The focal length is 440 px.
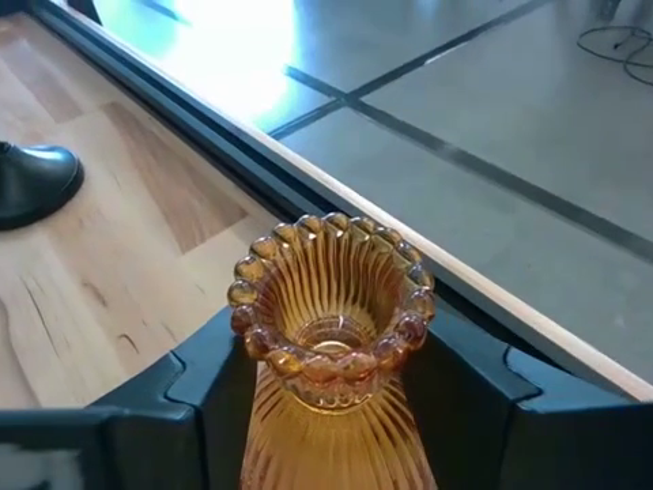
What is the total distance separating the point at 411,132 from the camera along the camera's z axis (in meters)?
1.783

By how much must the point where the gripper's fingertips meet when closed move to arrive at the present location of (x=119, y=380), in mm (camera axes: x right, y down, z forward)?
(-84, 36, 60)

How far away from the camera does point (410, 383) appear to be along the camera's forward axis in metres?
0.096

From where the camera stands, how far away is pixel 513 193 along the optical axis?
1.517 meters

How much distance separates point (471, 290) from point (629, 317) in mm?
1249

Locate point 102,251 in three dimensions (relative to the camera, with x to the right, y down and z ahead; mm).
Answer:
(-115, 3, 218)

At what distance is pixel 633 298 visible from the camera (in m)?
1.227

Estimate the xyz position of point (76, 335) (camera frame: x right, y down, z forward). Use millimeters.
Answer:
(-108, 39, 184)

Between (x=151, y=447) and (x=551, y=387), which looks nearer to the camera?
(x=151, y=447)

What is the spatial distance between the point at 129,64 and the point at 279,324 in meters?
0.316

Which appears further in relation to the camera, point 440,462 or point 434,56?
point 434,56

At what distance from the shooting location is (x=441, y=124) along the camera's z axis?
71.25 inches

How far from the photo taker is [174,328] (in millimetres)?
186

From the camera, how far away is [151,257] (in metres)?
0.213

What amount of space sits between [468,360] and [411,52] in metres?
2.430

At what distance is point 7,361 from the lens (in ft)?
0.576

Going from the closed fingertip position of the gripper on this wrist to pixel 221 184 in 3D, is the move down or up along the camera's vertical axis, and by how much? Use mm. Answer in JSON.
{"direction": "up", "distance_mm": 53}

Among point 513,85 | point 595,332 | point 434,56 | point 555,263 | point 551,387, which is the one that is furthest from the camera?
point 434,56

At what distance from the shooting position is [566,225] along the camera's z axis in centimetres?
141.4

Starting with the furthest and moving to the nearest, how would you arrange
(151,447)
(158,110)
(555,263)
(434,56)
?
(434,56), (555,263), (158,110), (151,447)

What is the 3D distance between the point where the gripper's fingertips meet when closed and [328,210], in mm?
114

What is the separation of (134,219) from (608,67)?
2390mm

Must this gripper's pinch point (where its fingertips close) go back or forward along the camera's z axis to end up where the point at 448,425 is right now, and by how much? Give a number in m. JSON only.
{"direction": "back", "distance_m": 0.030}

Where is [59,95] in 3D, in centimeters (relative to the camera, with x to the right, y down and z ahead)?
(-21.1, -11.8, 33.1)

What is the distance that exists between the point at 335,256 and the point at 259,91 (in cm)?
213.1

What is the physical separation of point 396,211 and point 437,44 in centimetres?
127.3

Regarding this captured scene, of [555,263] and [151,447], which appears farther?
[555,263]
